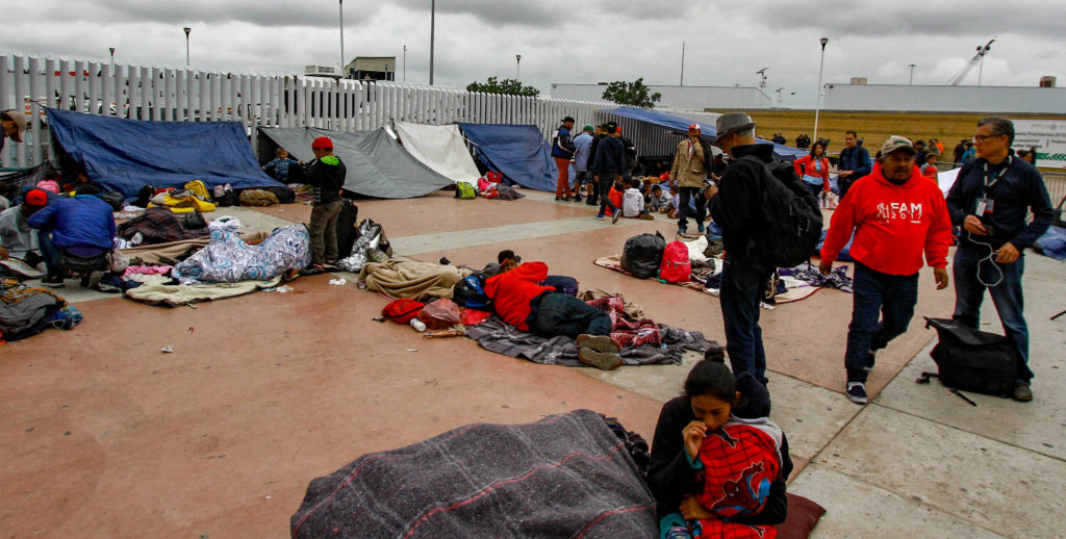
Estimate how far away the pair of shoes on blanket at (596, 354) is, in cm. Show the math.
Edge pixels: (577, 356), (621, 356)
Real span: about 31.6 cm
Apparent span = 621 - 577 = 44 px
Focal length: about 660 px
Depth = focal length * real span / apparent span = 660 * 31.6 / 44 = 474.0 cm
